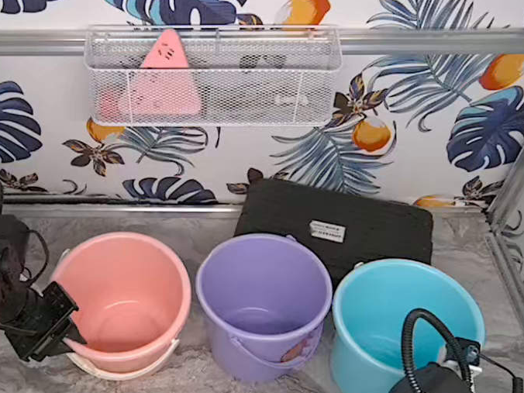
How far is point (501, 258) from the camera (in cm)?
120.1
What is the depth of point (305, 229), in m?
1.111
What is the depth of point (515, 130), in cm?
111.7
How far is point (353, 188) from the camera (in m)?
1.244
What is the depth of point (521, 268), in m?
1.199
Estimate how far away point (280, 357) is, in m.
0.915
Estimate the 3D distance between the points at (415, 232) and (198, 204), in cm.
46.0
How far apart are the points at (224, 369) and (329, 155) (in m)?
0.488
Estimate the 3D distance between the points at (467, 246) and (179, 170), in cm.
61.1
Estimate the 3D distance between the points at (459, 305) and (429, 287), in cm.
5.0
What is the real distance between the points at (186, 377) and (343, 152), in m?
0.550
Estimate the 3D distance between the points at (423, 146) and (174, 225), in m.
0.523
